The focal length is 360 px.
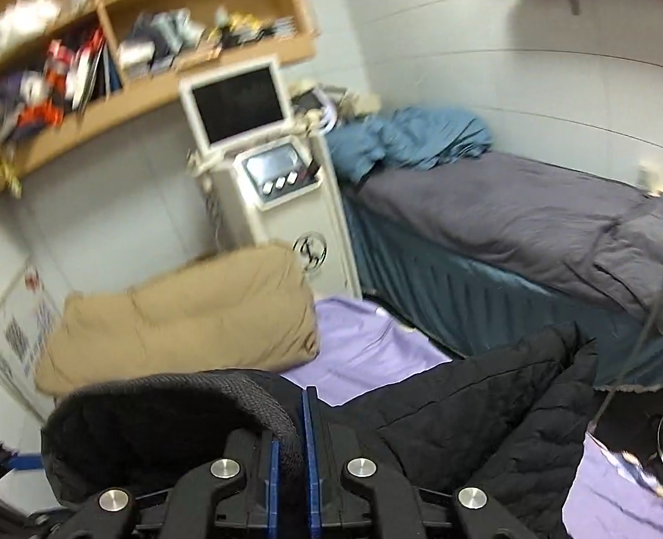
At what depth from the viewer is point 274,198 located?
3.706 feet

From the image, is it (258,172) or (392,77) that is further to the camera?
(392,77)

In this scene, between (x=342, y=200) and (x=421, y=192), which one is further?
(x=342, y=200)

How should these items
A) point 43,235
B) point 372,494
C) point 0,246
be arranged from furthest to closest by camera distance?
1. point 43,235
2. point 0,246
3. point 372,494

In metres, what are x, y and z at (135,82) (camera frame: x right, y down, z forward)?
(-0.701, -0.727, 1.071)

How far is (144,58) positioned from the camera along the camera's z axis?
1.06 meters

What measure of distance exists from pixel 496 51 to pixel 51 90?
190.0 centimetres

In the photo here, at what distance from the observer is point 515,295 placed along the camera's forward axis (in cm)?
93.2

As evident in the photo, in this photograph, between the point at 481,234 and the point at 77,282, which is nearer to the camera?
the point at 481,234

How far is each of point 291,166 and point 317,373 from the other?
0.74 meters

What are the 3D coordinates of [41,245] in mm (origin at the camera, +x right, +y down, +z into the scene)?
(-1328, -148, 1268)

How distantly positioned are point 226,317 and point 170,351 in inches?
5.01

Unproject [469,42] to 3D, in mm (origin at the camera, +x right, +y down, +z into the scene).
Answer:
(725, -1144, 1452)

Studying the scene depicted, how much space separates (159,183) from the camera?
1464 mm

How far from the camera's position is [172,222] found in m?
1.55

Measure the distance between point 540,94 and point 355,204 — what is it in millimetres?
1028

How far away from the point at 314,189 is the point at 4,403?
4.069 feet

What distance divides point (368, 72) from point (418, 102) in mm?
558

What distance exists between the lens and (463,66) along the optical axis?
1.58 metres

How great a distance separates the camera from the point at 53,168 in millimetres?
1208

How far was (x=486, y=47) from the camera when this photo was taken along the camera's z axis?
1.38 meters

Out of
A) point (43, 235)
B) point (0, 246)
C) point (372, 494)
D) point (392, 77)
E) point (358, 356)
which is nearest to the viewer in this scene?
point (372, 494)

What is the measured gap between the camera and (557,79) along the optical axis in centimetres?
112.7
